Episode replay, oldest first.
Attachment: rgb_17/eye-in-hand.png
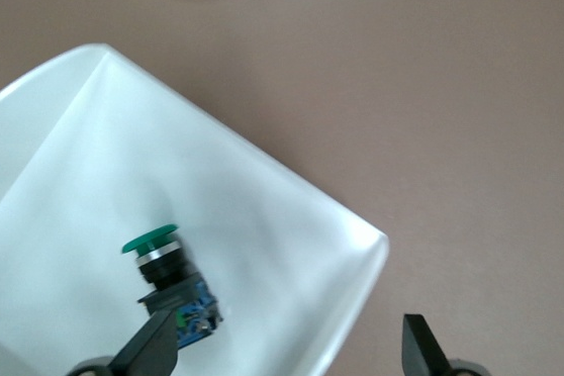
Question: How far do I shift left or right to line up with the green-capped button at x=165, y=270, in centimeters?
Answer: 8.9 left

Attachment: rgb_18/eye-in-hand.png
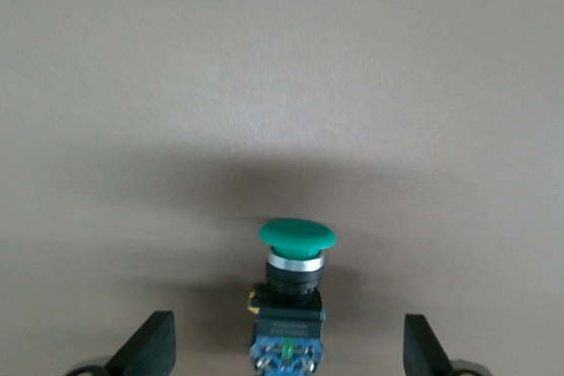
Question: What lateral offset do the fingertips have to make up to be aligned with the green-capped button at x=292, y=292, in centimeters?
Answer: 0.2 left

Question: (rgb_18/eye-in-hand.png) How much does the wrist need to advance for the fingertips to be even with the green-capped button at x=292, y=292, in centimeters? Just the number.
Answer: 2.8

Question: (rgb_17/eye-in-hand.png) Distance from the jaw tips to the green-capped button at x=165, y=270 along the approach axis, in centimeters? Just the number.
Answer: 9.1

